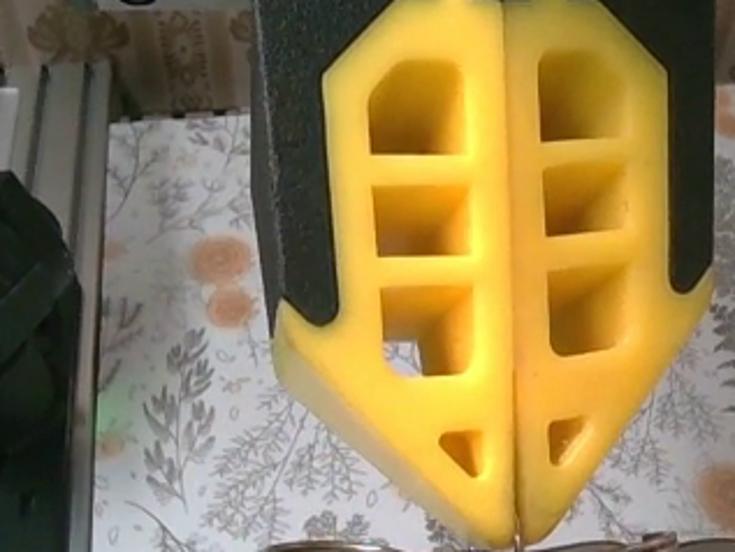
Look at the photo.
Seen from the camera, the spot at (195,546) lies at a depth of 44 cm.
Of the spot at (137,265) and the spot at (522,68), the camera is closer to the spot at (522,68).
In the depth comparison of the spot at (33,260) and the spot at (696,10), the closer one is the spot at (696,10).
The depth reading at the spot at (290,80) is 10 cm.
